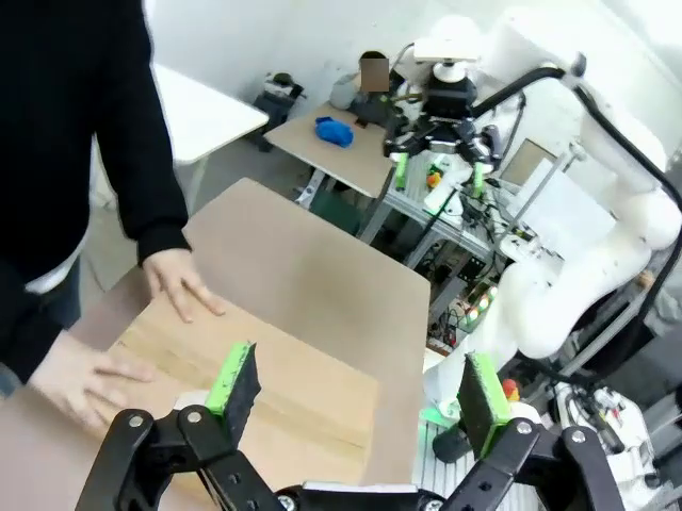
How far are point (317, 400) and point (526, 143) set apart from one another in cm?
236.1

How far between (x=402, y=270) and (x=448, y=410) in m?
0.386

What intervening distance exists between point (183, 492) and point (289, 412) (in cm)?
18.3

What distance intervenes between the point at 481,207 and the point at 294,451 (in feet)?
6.781

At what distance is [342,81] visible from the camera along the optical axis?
8.091ft

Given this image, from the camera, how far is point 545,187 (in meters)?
1.715

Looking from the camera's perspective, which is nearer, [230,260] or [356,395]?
[356,395]

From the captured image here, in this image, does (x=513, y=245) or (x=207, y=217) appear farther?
(x=513, y=245)

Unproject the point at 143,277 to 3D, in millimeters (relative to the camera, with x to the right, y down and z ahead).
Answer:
(-359, 29, 635)

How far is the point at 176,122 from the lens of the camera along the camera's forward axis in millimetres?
1098

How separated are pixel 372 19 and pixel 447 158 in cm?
134.7

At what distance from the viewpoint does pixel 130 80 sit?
47.9cm

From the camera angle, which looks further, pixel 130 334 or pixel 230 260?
pixel 230 260

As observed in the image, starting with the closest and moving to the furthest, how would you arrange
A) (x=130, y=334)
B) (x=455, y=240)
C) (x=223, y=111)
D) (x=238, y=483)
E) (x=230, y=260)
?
(x=238, y=483) → (x=130, y=334) → (x=230, y=260) → (x=223, y=111) → (x=455, y=240)

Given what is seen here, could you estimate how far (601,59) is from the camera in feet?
8.310

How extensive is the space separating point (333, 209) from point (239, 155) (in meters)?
0.975

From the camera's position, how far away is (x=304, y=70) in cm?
299.1

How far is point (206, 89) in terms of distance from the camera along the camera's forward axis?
1.396 m

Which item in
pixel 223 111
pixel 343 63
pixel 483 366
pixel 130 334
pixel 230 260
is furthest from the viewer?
pixel 343 63

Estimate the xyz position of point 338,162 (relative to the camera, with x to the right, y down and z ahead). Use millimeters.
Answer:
(-19, -469, 1795)

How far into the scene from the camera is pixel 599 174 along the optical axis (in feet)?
8.755

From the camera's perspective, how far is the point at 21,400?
1.218ft

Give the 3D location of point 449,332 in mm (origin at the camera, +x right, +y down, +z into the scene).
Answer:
(650, 435, 2269)
